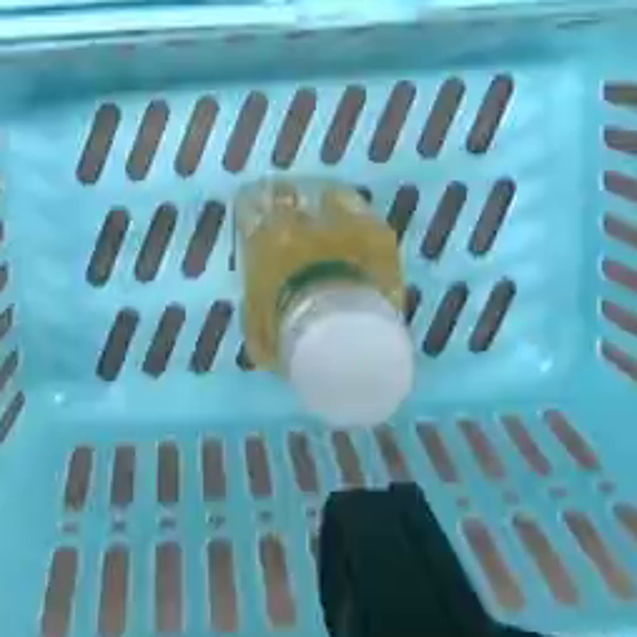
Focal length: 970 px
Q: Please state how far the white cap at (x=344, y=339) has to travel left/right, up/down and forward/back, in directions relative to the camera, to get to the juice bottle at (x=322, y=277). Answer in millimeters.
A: Left 3 mm, up 16 mm and forward 29 mm.
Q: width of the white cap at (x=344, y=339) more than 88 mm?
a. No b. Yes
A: a. No
